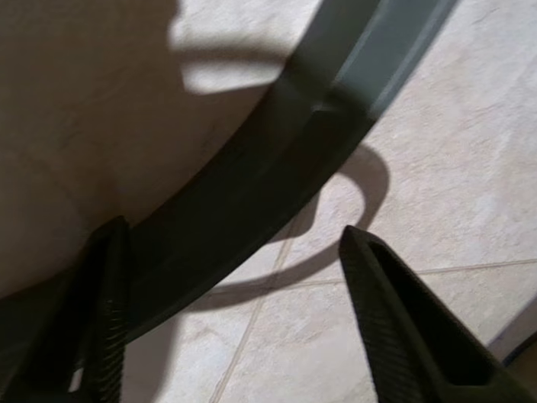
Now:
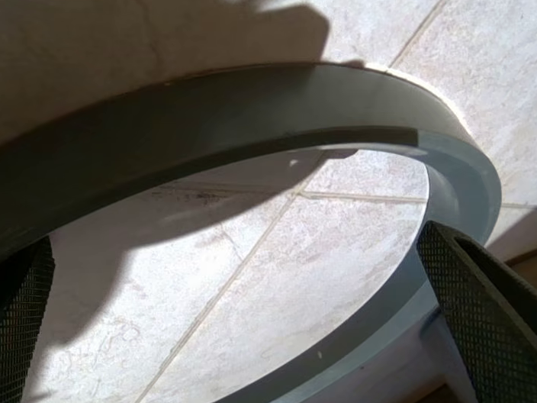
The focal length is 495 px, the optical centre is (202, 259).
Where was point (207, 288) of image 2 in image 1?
[211, 374]
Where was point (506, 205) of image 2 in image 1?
[532, 261]
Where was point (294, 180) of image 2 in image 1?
[260, 279]
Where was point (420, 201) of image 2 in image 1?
hidden
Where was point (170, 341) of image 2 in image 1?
out of view
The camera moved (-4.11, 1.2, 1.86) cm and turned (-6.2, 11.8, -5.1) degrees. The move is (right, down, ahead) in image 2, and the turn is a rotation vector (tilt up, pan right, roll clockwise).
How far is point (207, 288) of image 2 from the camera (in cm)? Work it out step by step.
Same point in image 1: (211, 374)
Lens distortion: small
Corrected for the turn = (211, 374) rotated by (6.2, -11.8, 5.1) degrees = (101, 316)
Shift in x = 101 - 207 = -106 px
Pixels from centre = 101 - 202 = -101 px
Depth = (focal length · move right - pixels from centre · move ahead) / shift = (495 · (-4.11) - (-101) · 1.86) / (-106) = (-2034.45 - (-187.86)) / (-106) = -1846.59 / (-106) = 17.4 cm
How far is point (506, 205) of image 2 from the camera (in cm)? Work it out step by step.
Same point in image 1: (532, 261)
Lens distortion: small
Corrected for the turn = (532, 261) rotated by (6.2, -11.8, 5.1) degrees = (402, 232)
Shift in x = 402 - 506 = -104 px
Pixels from centre = 402 - 202 = 200 px
Depth = (focal length · move right - pixels from centre · move ahead) / shift = (495 · (-4.11) - 200 · 1.86) / (-104) = (-2034.45 - 372) / (-104) = -2406.45 / (-104) = 23.1 cm
